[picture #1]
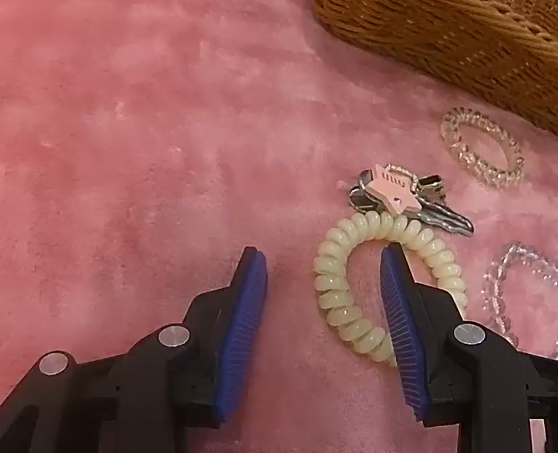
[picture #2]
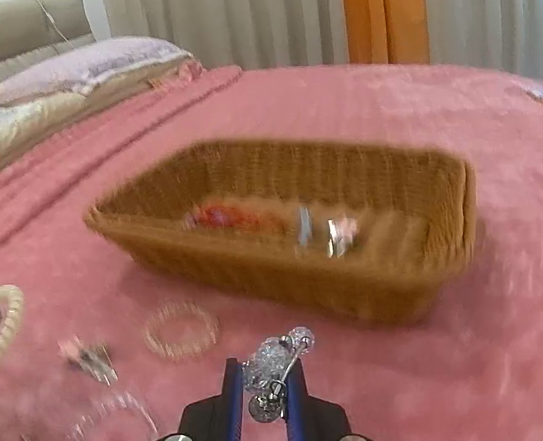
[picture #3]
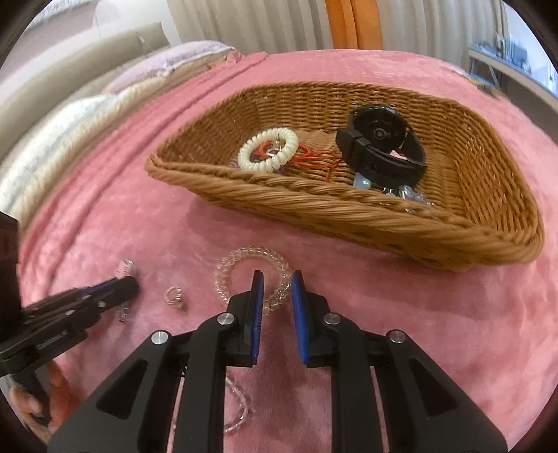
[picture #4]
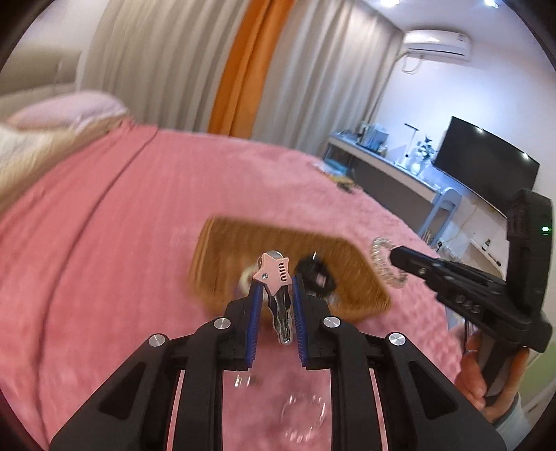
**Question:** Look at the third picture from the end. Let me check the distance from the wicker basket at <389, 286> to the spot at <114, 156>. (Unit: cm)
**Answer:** About 60.5 cm

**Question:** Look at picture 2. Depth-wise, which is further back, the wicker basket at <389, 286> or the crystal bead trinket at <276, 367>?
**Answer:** The wicker basket

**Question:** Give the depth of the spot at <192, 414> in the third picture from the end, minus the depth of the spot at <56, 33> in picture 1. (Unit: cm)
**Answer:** -5.6 cm

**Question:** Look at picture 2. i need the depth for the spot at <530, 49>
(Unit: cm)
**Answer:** About 154.1 cm

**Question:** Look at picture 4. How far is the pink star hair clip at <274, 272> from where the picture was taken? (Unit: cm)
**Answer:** About 12.2 cm

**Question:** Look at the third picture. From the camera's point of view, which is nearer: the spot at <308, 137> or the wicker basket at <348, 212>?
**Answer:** The wicker basket at <348, 212>

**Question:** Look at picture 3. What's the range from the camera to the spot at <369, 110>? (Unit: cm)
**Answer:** About 13.5 cm

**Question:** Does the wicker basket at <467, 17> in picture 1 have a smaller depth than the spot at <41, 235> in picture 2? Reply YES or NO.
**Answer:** YES

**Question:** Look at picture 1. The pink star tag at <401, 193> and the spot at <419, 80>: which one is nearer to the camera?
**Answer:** The pink star tag at <401, 193>

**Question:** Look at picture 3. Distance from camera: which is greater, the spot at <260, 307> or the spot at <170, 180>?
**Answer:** The spot at <170, 180>

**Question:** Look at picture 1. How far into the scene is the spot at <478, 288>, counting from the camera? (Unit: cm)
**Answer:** About 14.2 cm

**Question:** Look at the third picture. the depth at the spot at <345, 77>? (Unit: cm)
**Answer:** About 39.7 cm

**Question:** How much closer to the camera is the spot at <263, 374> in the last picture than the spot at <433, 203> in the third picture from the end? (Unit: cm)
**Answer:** 9.9 cm

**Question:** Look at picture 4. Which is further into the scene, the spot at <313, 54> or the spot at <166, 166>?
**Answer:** The spot at <313, 54>

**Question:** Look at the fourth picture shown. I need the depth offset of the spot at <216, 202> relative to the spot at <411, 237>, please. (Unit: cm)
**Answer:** About -22.4 cm

